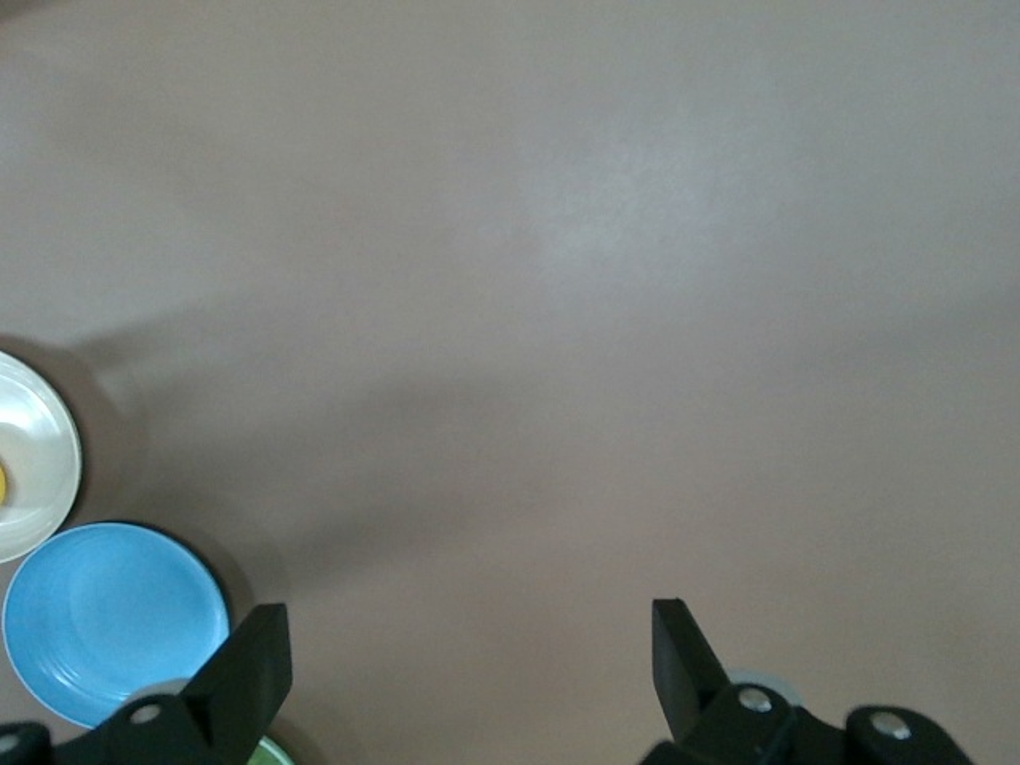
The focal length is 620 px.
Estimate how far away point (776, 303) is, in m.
0.53
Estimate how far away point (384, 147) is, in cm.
50.6
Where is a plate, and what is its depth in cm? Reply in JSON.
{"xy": [40, 447], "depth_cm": 53.2}
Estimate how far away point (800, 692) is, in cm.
57.8
